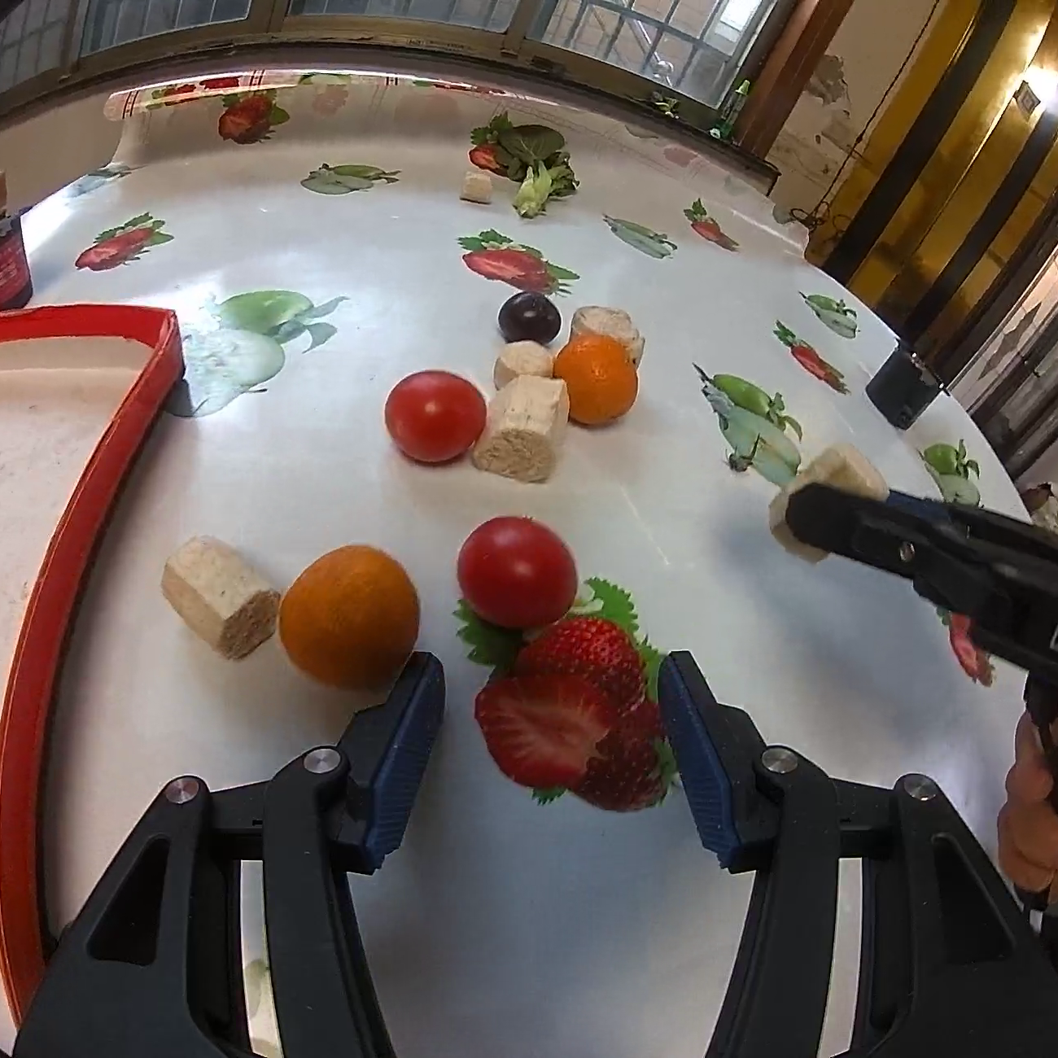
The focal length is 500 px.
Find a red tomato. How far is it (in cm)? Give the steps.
Position in the image: (432, 409)
Edge pixels: (385, 416), (485, 416)
Size in the image = 485 - 385 = 100 px
Actual size ~ 3.3 cm
Depth = focal length * actual size / size in the image = 500 * 3.3 / 100 = 16.5 cm
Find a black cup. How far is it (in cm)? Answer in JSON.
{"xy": [902, 387], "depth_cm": 34.9}
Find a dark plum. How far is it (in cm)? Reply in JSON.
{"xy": [526, 317], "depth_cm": 21.1}
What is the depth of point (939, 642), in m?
0.217
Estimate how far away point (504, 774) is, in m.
0.119
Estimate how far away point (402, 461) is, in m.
0.165
